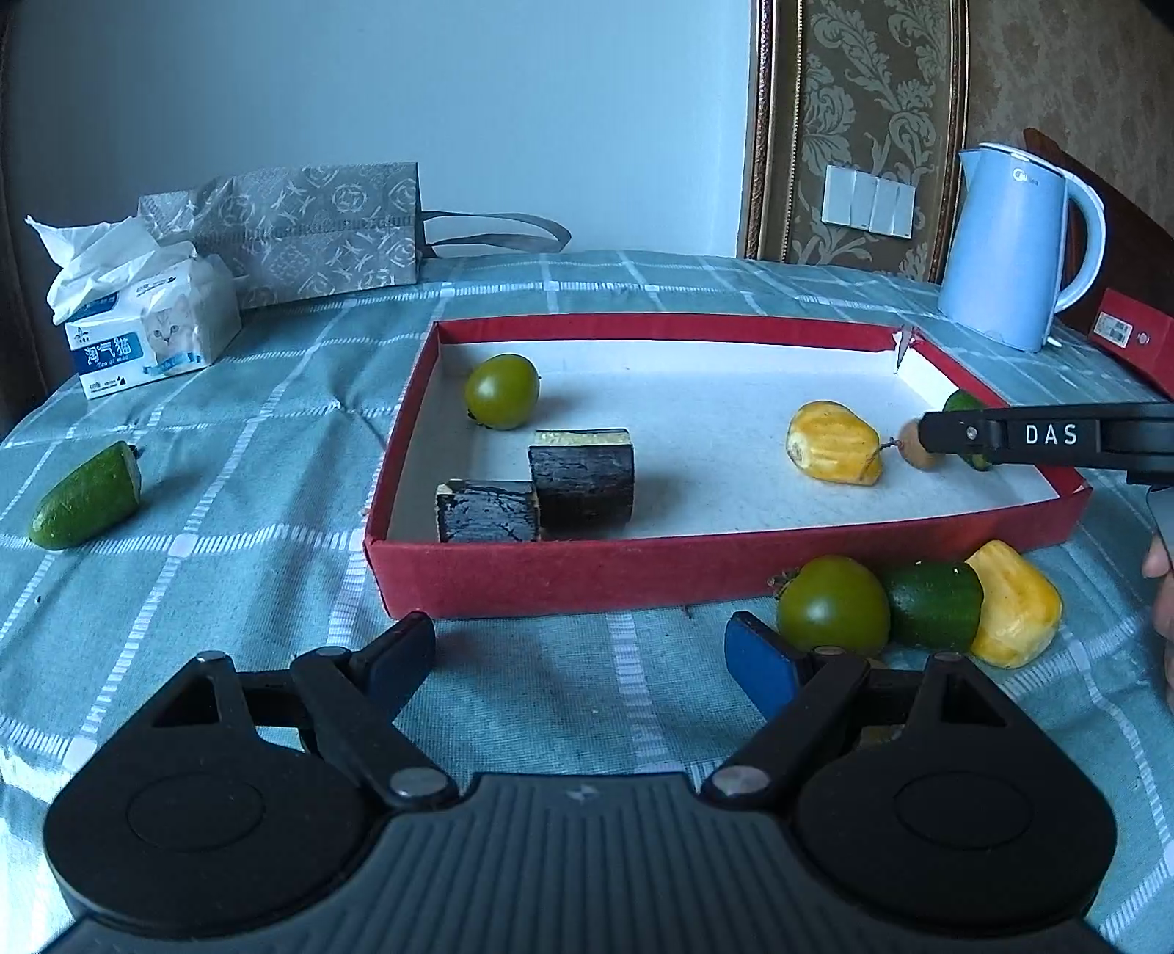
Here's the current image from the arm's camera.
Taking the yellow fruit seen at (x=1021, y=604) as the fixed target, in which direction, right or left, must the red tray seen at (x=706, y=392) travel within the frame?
Right.
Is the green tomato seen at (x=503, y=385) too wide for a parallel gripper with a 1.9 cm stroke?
Yes.
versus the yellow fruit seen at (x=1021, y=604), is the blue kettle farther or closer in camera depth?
Farther.
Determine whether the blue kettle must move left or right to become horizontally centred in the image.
Left.
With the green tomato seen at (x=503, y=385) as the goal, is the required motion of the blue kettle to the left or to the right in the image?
Left.
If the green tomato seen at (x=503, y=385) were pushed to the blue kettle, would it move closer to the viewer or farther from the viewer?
Farther.
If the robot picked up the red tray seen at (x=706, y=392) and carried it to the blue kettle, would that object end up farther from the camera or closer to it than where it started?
Farther.
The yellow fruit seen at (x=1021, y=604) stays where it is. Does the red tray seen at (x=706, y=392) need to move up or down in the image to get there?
Down.
